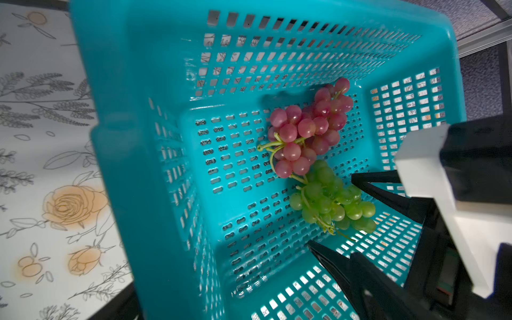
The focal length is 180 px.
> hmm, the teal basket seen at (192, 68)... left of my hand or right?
left
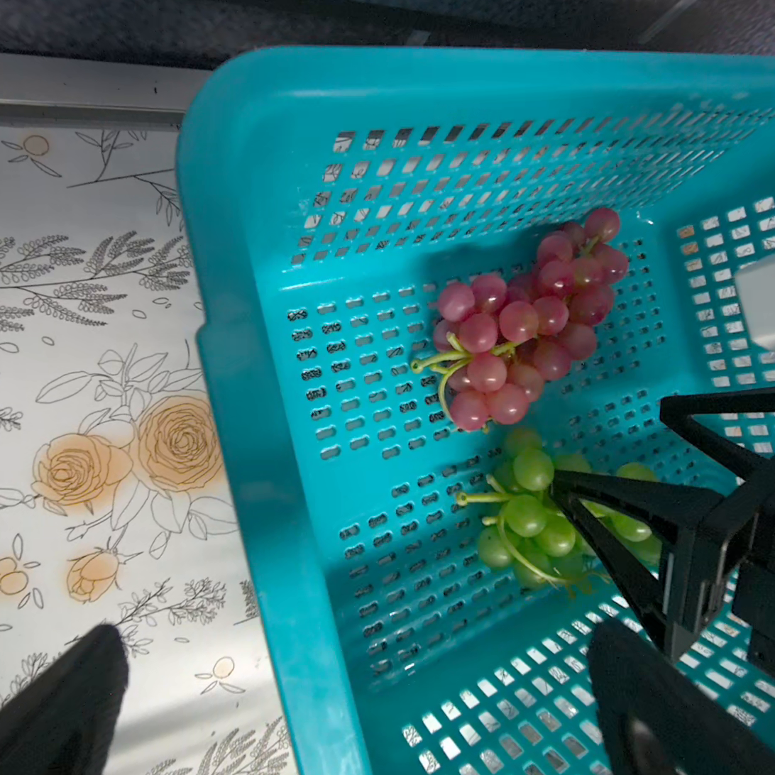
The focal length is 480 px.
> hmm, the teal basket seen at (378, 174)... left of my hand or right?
right
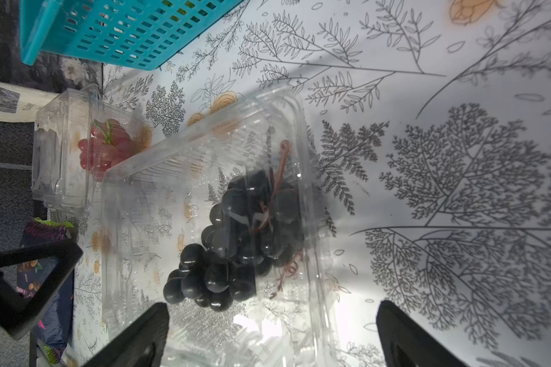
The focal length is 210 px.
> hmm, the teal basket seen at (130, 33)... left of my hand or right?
left
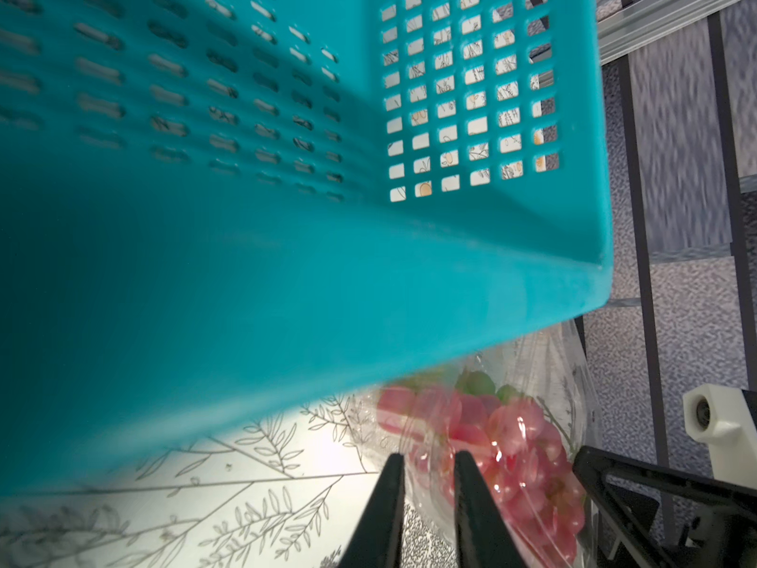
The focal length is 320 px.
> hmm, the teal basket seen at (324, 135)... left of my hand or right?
left
